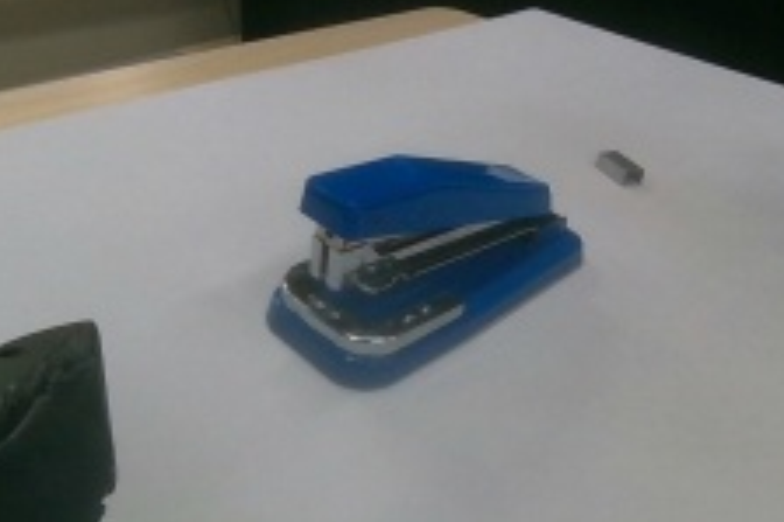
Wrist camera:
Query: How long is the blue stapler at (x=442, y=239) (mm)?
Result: Around 109 mm, longest side.
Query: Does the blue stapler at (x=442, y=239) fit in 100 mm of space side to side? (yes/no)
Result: Yes.
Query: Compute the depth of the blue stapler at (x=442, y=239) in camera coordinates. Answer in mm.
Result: I'd estimate 277 mm.
